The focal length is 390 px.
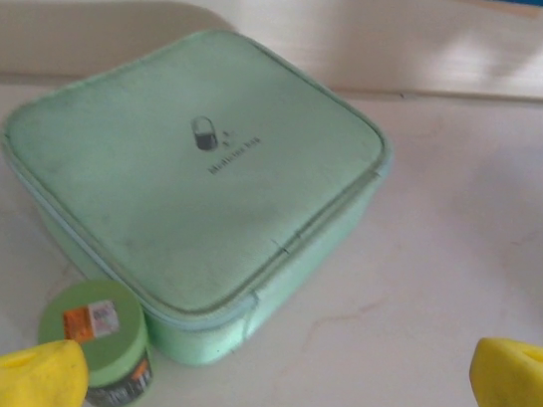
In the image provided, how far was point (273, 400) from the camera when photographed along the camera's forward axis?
0.931ft

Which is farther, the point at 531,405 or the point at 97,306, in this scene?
the point at 97,306

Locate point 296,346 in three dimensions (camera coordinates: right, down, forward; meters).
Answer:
(0.020, 0.115, 0.311)

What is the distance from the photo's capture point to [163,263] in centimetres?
23.5

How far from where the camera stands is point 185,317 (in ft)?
0.719

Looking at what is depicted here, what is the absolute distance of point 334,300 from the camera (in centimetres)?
34.2

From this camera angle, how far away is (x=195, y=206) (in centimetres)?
26.3

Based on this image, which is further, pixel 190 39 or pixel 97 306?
pixel 190 39

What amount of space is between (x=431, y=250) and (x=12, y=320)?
1.223 ft

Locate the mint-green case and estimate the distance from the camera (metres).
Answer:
[201,165], 0.286 metres

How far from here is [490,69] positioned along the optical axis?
22.28 inches

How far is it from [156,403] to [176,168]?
0.166 meters

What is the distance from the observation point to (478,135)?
527mm

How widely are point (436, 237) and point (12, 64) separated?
0.501m

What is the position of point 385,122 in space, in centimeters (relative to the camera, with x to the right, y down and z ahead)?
(14.5, -10.3, 50.3)

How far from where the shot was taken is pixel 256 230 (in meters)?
0.262

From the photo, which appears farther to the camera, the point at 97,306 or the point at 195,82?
the point at 195,82

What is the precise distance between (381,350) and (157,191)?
8.68 inches
